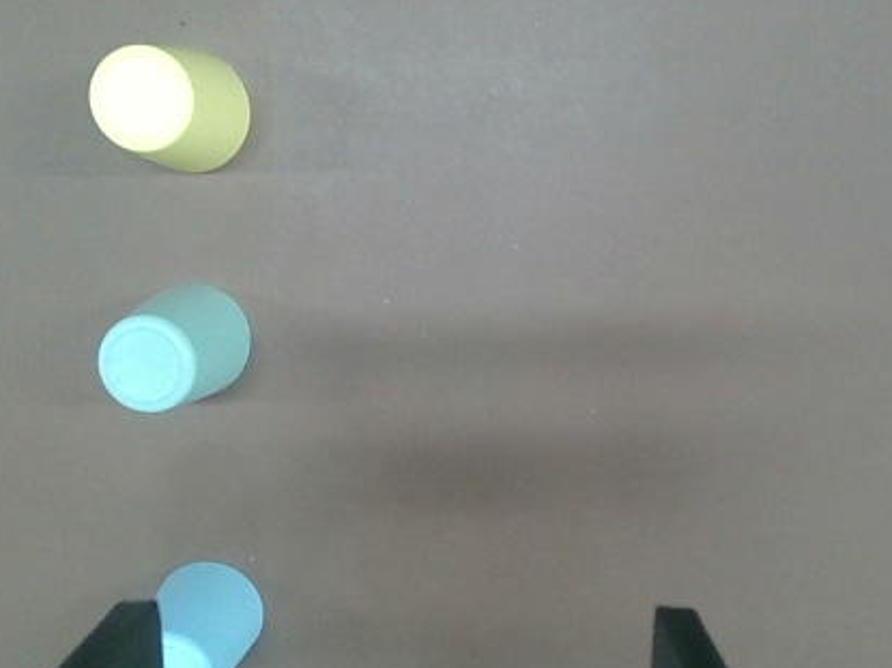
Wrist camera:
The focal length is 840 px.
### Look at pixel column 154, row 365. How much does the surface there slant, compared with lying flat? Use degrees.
2

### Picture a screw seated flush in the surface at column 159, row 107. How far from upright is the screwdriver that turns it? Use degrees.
10

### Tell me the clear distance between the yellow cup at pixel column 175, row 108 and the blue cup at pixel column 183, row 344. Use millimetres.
69

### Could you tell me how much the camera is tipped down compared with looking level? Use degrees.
80

